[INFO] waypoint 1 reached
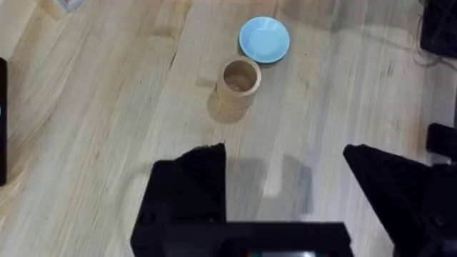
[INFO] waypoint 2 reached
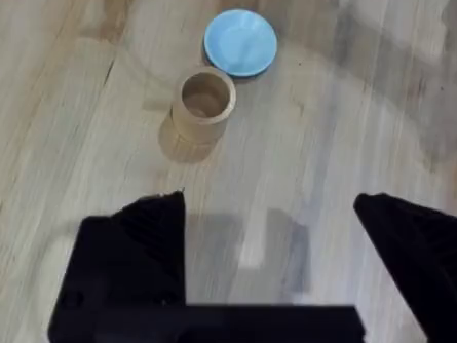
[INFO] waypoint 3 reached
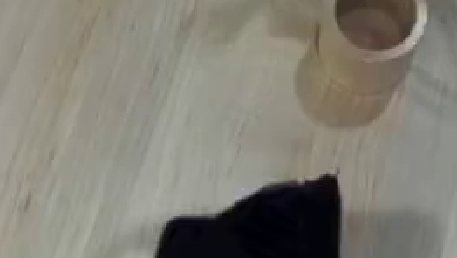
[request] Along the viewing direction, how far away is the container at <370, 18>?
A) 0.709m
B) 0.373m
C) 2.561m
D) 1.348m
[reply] B) 0.373m
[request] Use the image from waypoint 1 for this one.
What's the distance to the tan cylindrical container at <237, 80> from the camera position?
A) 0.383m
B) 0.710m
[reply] A) 0.383m
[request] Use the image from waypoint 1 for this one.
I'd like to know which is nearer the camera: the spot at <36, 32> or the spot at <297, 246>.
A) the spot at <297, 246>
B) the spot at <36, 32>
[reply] A) the spot at <297, 246>
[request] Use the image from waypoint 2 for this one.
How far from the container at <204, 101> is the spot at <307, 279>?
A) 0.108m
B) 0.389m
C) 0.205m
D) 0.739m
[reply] C) 0.205m
